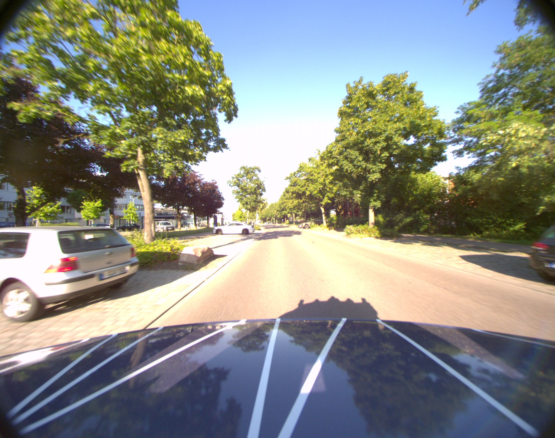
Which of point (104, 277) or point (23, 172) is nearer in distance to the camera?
point (104, 277)

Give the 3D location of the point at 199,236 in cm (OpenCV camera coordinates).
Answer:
(-817, 157, 2001)

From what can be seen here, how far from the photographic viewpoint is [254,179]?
37133 millimetres

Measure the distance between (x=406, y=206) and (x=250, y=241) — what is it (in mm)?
16352

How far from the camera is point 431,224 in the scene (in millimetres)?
18438

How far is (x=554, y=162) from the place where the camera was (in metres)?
10.9

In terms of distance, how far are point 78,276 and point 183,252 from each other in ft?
15.5

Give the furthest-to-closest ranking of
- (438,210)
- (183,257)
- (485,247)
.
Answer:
(438,210) > (485,247) > (183,257)

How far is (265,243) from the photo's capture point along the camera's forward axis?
1455 cm

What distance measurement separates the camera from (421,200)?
18.0 meters

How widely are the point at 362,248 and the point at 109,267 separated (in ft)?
38.0

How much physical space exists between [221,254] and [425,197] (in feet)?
61.4

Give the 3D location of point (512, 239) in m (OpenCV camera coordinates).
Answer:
(14.18, 1.10, 11.81)

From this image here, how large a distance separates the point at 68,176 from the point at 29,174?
1812mm

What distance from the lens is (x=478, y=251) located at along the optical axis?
9.60 meters

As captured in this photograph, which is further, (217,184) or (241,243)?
(217,184)

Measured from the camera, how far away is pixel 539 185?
10191 millimetres

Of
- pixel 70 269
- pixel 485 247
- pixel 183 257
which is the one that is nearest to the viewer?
pixel 70 269

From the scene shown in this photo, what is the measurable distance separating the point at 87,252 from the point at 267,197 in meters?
52.5

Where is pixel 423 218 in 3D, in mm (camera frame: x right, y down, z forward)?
(14453, -302, 19448)

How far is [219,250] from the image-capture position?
11360mm

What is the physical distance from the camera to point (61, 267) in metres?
3.03

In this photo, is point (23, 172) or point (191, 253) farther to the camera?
point (23, 172)
